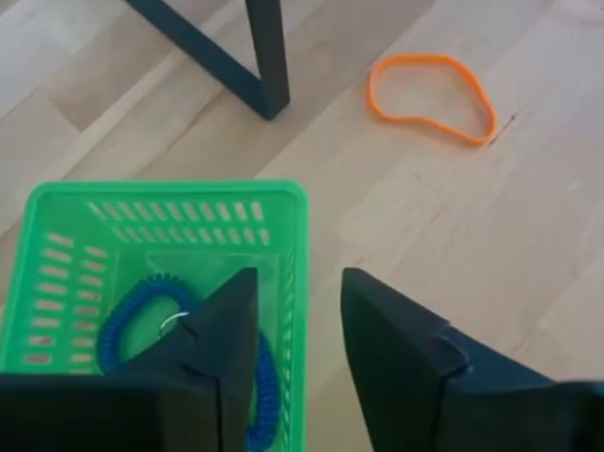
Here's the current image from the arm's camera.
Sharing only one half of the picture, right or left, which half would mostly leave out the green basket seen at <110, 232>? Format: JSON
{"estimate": "right"}
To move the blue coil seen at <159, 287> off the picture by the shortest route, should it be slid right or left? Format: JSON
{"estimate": "left"}
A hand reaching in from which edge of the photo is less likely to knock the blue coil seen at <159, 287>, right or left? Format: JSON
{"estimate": "right"}
